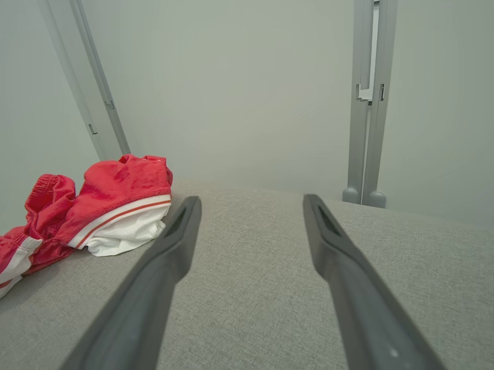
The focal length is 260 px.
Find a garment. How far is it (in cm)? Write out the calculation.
Location: (117, 212)
Endpoints: (101, 255), (136, 157)
Size in the image = sqrt((136 - 101)**2 + (255 - 157)**2) = 104 px
Real size ~ 15.5 cm
Depth = focal length * real size / size in the image = 260 * 15.5 / 104 = 38.8 cm
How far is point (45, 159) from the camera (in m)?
0.768
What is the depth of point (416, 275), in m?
0.253
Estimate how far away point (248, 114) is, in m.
0.764
